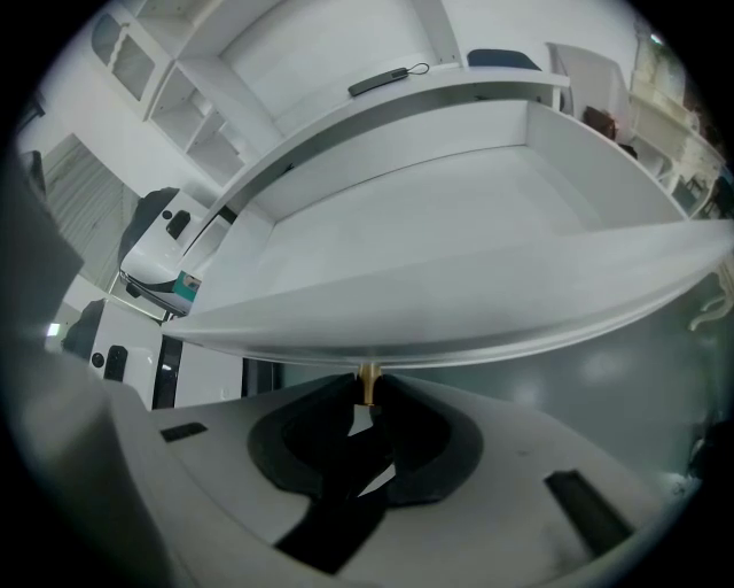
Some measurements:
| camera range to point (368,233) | 8.6 in |
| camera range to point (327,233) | 10.1 in |
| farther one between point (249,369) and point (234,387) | point (249,369) |
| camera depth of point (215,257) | 9.5 in |
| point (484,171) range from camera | 7.1 in |
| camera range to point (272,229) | 14.0 in |
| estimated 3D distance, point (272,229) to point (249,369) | 32.5 in |
